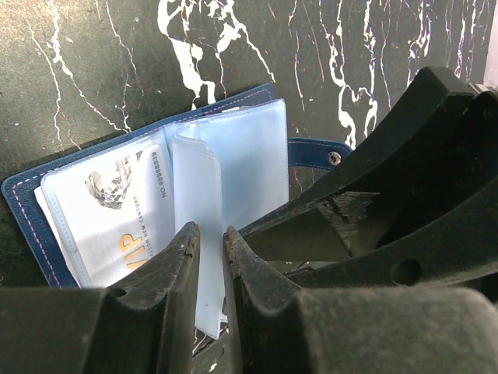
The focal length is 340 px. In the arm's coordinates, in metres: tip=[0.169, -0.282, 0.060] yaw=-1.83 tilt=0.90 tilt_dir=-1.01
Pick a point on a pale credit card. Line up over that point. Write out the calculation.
Pale credit card: at (109, 210)
Where the gripper would land: (185, 219)
Error right in the image ~ -0.031 m
Error up in the image ~ 0.007 m
Image right, in the arm's axes = (cos(yaw), sin(yaw)) = (cos(-1.83), sin(-1.83)) = (-0.256, -0.967)
Image up, in the arm's axes = (-sin(yaw), cos(yaw)) = (0.967, -0.256)
Move = error right * image right + error up * image up = -0.031 * (-0.256, -0.967) + 0.007 * (0.967, -0.256) = (0.015, 0.028) m
Goal = tip + move = (0.169, -0.282) + (0.015, 0.028) = (0.184, -0.254) m
Length of the move = sqrt(0.015**2 + 0.028**2) = 0.032 m
Lined up already (within 0.02 m)? 0.032 >= 0.02, so no
